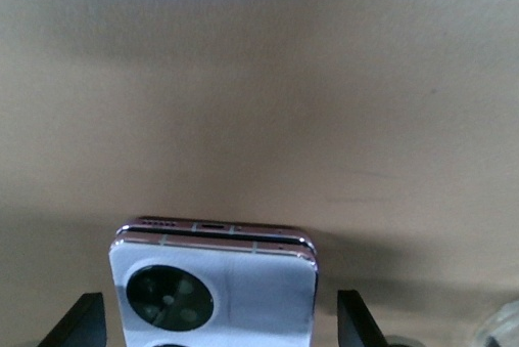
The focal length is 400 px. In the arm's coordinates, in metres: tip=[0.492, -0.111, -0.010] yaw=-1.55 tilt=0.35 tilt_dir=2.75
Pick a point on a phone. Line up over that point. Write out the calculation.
Phone: at (213, 317)
Spot straight below the gripper: (221, 298)
Offset right in the picture ≈ -0.001 m
Offset up in the picture ≈ 0.004 m
Picture right, in the arm's axes = (cos(yaw), sin(yaw)) = (cos(-1.55), sin(-1.55)) = (0.021, -1.000)
Picture up, in the arm's axes = (-sin(yaw), cos(yaw)) = (1.000, 0.021)
Move = offset right · picture right + offset up · picture up = -0.001 · (0.021, -1.000) + 0.004 · (1.000, 0.021) = (0.004, 0.001) m
Target = tip + move = (0.492, -0.111) + (0.004, 0.001) = (0.496, -0.110) m
Distance to move = √(0.004² + 0.001²) = 0.004 m
Lined up before moving (within 0.02 m)? 0.004 < 0.02, so yes
